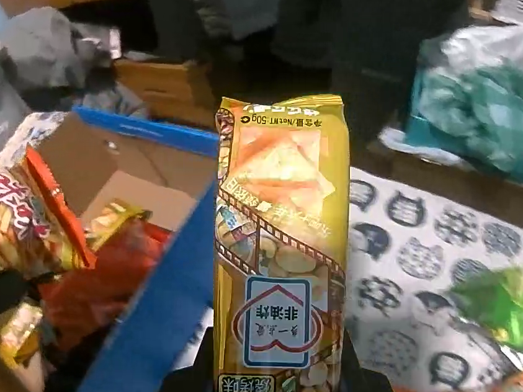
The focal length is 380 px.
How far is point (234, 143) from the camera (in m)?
0.109
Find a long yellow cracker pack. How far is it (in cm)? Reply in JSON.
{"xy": [283, 178], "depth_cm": 10.6}
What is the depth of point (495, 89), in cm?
36.1
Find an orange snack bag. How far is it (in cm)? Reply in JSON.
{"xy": [14, 220], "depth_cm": 14.2}
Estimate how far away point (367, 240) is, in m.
0.345
